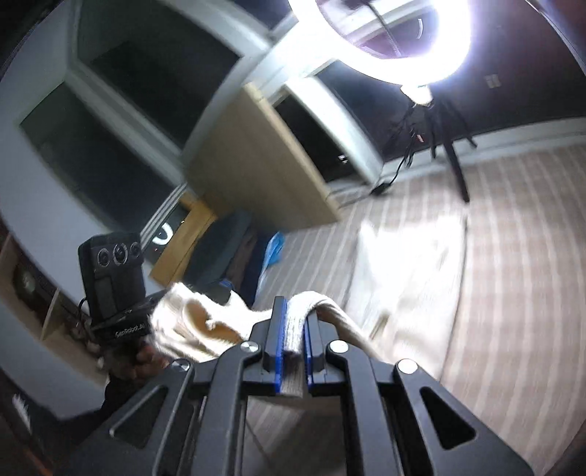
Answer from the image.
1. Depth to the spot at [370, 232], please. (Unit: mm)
461
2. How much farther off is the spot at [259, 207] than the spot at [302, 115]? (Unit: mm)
228
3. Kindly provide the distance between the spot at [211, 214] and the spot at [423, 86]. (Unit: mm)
919
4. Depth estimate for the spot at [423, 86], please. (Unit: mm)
206
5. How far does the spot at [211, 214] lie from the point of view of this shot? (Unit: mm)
952
